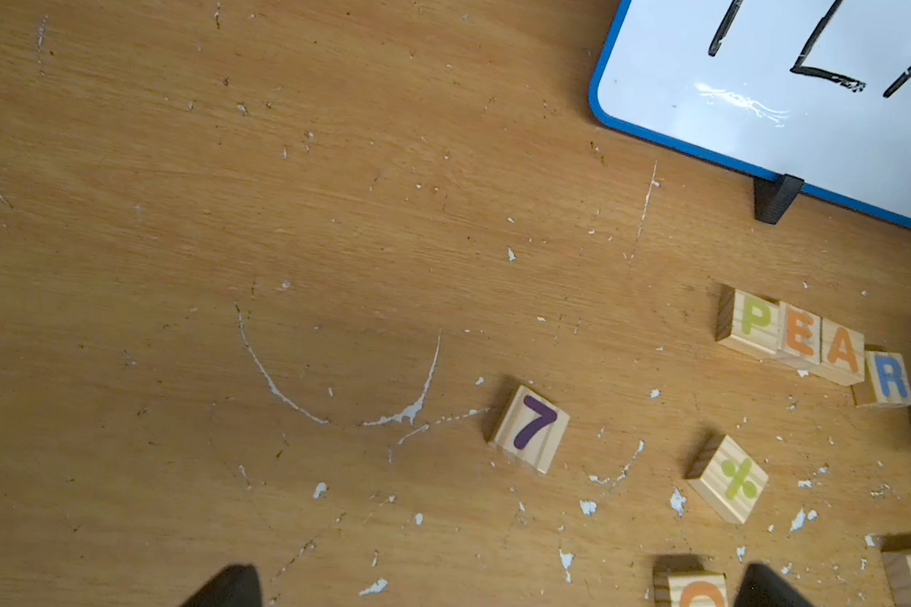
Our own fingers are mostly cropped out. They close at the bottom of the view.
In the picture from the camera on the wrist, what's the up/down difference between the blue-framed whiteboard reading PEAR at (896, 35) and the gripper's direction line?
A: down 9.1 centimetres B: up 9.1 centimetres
B

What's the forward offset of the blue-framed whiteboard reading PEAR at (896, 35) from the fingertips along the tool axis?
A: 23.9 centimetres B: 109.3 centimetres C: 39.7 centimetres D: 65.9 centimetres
A

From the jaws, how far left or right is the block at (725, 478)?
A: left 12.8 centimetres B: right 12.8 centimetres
B

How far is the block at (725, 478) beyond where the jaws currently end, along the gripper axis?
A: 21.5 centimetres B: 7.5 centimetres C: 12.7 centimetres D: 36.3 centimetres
C

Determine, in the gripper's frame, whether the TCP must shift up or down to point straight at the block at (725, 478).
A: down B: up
A

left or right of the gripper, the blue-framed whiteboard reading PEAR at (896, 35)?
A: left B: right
B

